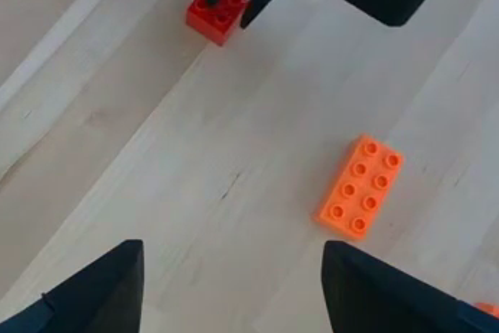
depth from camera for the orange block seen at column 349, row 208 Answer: about 0.303 m
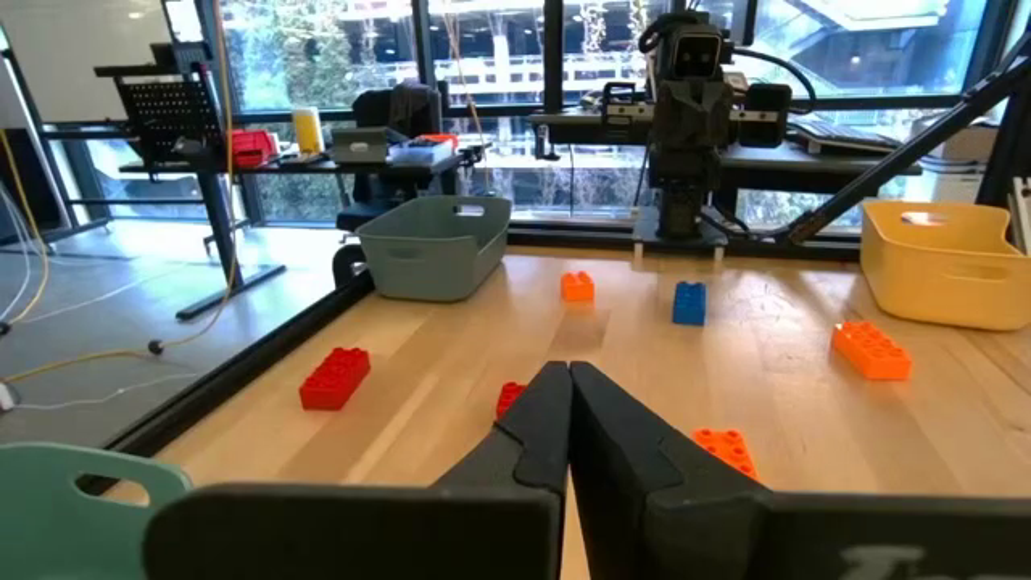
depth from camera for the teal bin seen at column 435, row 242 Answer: about 0.566 m
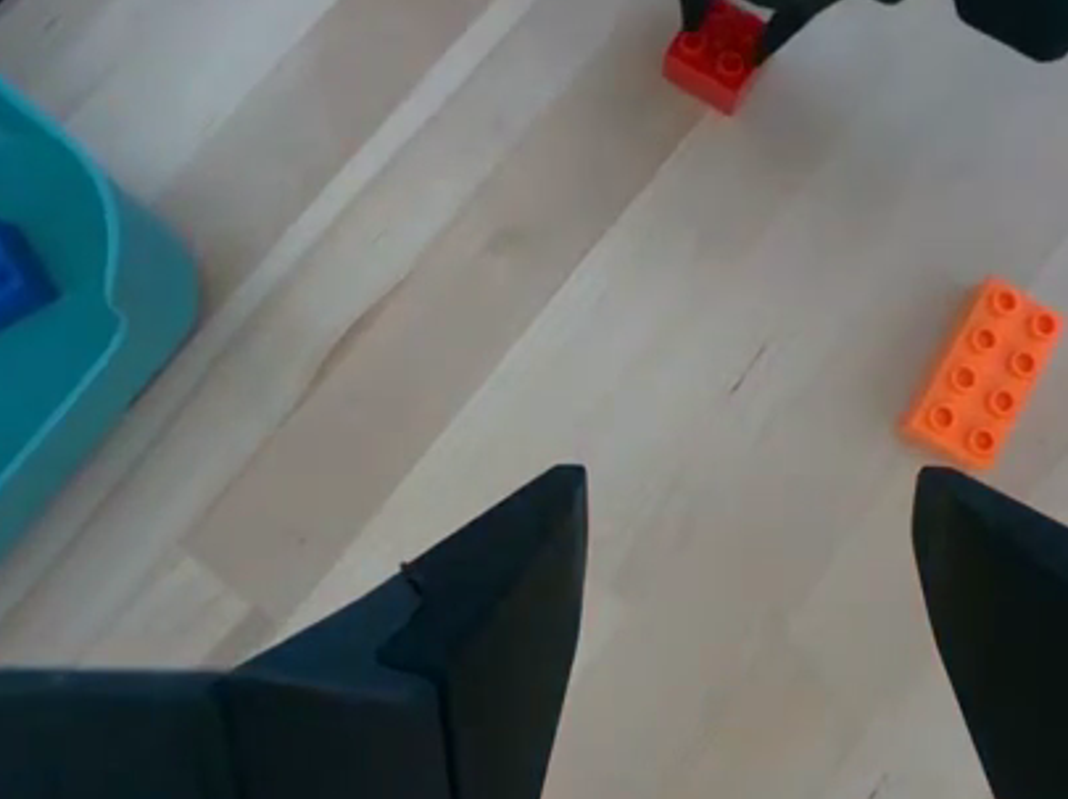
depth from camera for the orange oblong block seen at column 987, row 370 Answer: about 0.305 m
